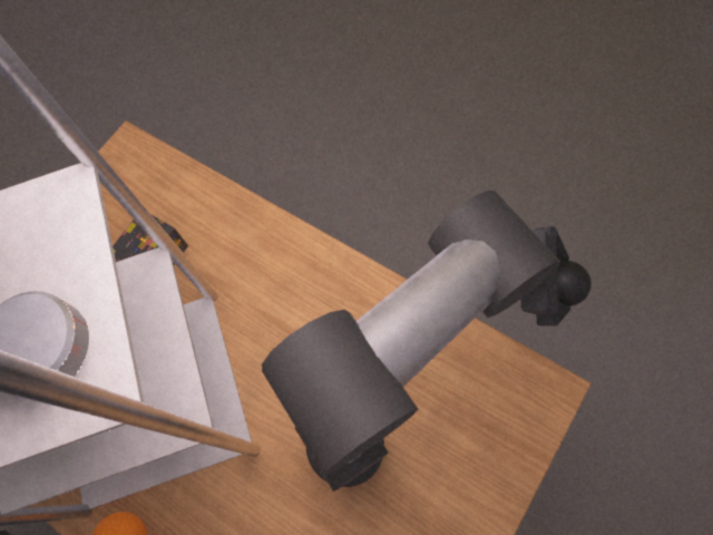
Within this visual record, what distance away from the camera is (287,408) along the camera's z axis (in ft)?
1.397

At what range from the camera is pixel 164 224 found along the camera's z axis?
91.1 cm

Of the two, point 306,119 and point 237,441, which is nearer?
point 237,441

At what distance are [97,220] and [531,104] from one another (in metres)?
1.681

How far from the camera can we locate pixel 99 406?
1.177ft

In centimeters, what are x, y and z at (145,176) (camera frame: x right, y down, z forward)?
(-40.4, -17.4, 103.7)

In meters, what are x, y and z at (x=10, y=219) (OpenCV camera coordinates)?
(-0.337, -0.047, 0.520)

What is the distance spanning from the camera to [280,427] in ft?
2.808

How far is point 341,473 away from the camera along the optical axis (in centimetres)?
69.0

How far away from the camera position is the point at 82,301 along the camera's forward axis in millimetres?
485

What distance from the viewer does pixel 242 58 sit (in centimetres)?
202.7

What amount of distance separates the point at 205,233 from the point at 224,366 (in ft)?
0.818

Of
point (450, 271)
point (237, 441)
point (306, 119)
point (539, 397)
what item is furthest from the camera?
point (306, 119)

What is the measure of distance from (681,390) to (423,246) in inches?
30.79

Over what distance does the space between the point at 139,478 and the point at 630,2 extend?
2166 mm

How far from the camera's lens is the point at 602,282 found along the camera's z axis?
5.419 ft
